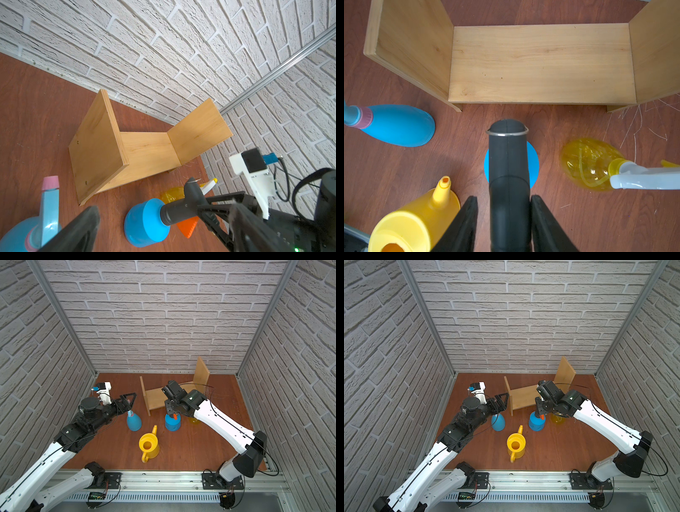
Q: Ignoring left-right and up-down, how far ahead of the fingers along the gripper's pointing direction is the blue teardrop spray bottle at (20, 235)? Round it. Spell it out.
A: Five centimetres
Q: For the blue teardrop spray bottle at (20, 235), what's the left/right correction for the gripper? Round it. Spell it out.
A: Twenty centimetres left
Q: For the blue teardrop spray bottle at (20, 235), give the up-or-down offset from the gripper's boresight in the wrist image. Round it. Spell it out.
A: Twelve centimetres down
